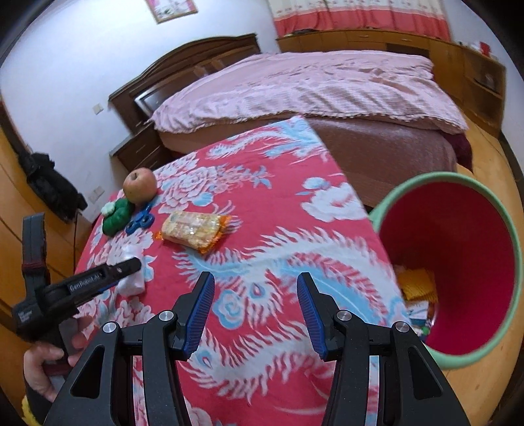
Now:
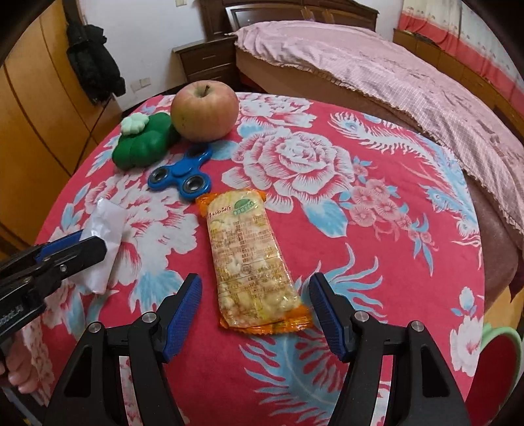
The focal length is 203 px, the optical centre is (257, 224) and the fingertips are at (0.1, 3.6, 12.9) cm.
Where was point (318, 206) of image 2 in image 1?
[199, 198]
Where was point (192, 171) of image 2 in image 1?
[144, 215]
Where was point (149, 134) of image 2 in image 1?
[118, 210]
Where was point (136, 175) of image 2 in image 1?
[119, 234]
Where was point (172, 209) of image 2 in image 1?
[140, 235]
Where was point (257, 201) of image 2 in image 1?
[178, 211]
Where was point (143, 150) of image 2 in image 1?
[119, 218]
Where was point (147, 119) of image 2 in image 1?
[114, 204]
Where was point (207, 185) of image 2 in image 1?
[151, 217]
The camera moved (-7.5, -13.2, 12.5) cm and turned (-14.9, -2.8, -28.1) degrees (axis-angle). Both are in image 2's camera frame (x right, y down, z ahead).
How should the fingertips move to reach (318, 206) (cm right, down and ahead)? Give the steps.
Same point in image 1: (199, 198)
Lens distortion: small
Corrected for the turn = (199, 198) rotated by (14.9, 2.8, 28.1) degrees = (239, 119)
Disparity in y = 119 - 206 = -87 px
Pixels from centre = 119 - 224 = -105 px
Depth = (focal length * move down - pixels from centre * move ahead) / disparity = (203 * (-13.2) - (-105) * 12.5) / (-87) = (-2679.6 - (-1312.5)) / (-87) = -1367.1 / (-87) = 15.7 cm
Right of the camera ≈ 4.9 cm
Down from the camera ≈ -1.4 cm
Offset = (right, down, depth) - fingertips = (4.9, -1.4, 15.7) - (0.1, 3.6, 12.9) = (4.8, -5.0, 2.8) cm
Between the fingers? no
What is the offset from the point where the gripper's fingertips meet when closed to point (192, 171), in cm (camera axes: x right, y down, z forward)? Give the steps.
Same point in image 1: (144, 215)
Lens distortion: too large to triangulate
Estimated depth ≈ 17.3 cm
Right of the camera ≈ -5.9 cm
Down from the camera ≈ -4.8 cm
Offset = (right, down, depth) - fingertips = (-5.9, -4.8, 17.3) - (0.1, 3.6, 12.9) = (-6.0, -8.4, 4.4) cm
Between the fingers? no
